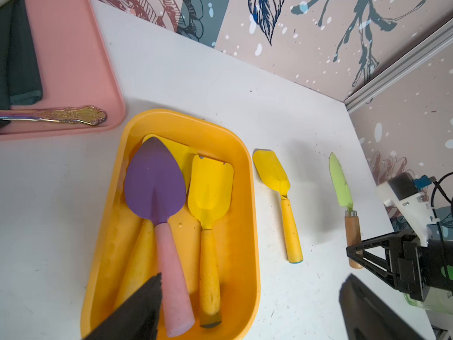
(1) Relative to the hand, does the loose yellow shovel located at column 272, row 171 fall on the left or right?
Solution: I'm going with right.
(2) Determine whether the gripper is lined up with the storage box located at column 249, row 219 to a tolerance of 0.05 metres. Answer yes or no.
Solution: no
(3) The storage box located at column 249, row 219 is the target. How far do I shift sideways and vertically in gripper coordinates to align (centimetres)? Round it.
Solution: To line the gripper up with the storage box located at column 249, row 219 in its own frame, it should move 1 centimetre left and 9 centimetres down.
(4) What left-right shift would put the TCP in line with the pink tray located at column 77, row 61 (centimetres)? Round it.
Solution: About 24 centimetres left.
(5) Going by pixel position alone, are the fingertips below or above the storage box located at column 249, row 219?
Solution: The fingertips appear below the storage box located at column 249, row 219 in the photo.
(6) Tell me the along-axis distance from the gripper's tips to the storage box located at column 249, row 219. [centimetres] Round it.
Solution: Approx. 15 centimetres.
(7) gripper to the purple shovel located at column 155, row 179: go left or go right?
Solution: Confirmed: left.
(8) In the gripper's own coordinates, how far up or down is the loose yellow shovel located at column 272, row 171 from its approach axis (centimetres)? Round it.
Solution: It's 8 centimetres down.
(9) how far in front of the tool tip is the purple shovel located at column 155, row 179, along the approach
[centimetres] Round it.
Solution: I'd say 16 centimetres.
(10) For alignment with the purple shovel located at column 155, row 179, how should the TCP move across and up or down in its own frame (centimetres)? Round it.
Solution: Move the gripper 12 centimetres left and 3 centimetres down.
